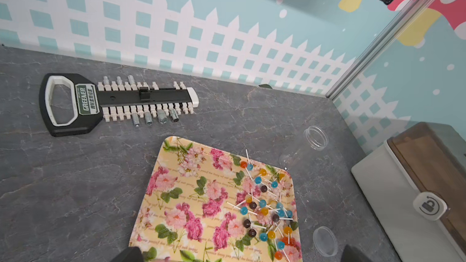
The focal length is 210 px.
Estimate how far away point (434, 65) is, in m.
0.604
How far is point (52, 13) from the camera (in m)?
0.406
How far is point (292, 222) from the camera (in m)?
0.423
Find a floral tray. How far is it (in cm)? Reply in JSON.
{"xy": [189, 233], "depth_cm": 33.7}
